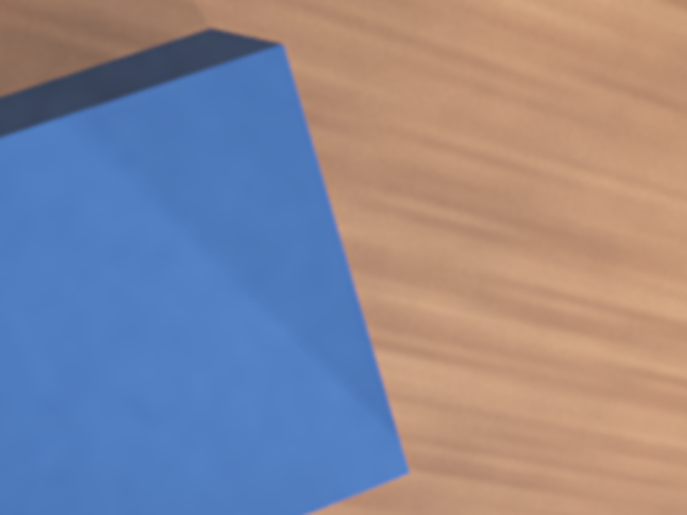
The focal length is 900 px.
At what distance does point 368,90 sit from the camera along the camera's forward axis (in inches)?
6.08

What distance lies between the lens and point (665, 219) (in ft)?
0.58

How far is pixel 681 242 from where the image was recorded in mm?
180

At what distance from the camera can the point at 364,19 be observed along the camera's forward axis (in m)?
0.15

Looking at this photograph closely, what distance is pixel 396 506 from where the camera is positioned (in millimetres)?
179

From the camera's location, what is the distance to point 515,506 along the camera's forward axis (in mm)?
187

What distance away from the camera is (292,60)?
0.490ft

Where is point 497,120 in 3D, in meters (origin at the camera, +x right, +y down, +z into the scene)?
(0.027, -0.024, 0.162)

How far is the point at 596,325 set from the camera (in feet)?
0.59
